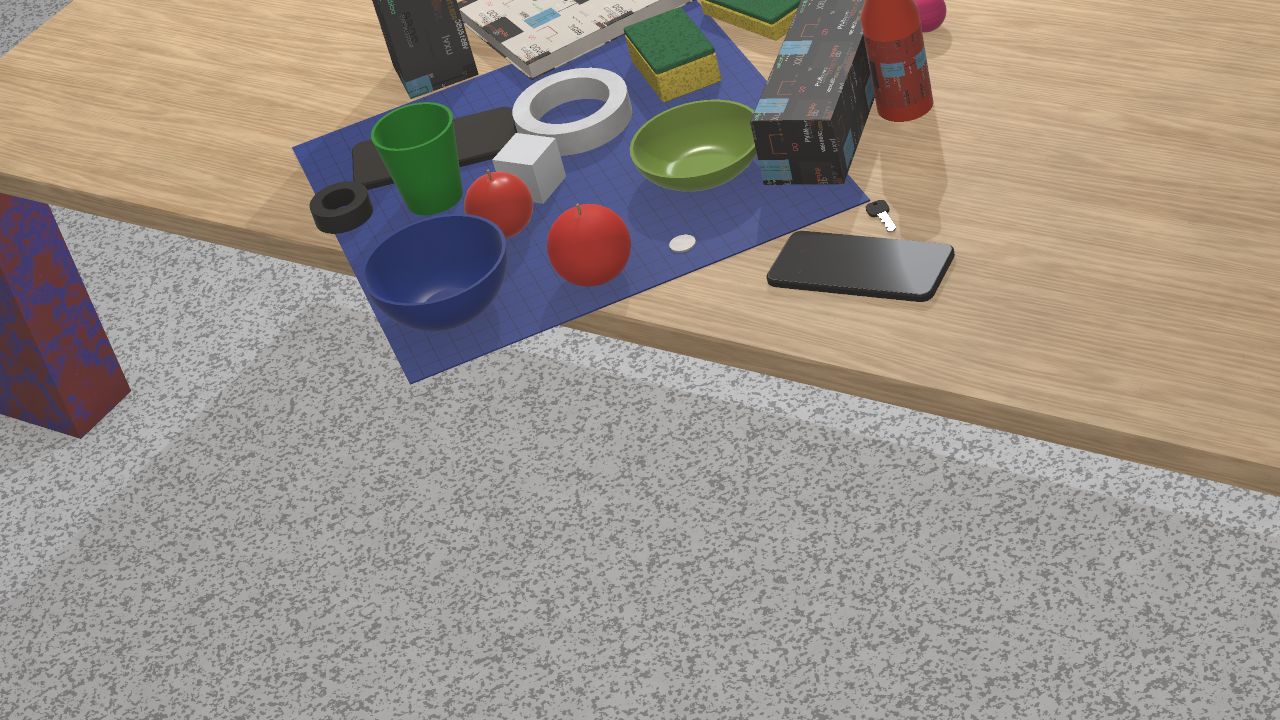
Q1. camera to the key at 881,212 distance pls
(a) 5 feet (b) 7 feet
A1. b

Q2. What's the camera depth reading for the surface at 49,417?
(a) 24 feet (b) 51 feet (c) 107 feet (d) 11 feet
A2. d

Q3. How far is the bowl at 695,145 from where the picture was taken?
(a) 4 feet (b) 7 feet
A3. b

Q4. Judging by depth only, is the phone at 861,266 nearer to the viewer than the surface at 17,295?
(a) No (b) Yes
A4. b

Q5. closest to cam between the surface at 395,649 and the surface at 833,122?
(a) the surface at 395,649 (b) the surface at 833,122
A5. b

Q6. The surface at 264,174 — depth?
(a) 8 feet (b) 11 feet (c) 15 feet
A6. a

Q7. For this image, determine the depth of the surface at 771,131.
(a) 31 feet (b) 15 feet (c) 67 feet (d) 7 feet
A7. d

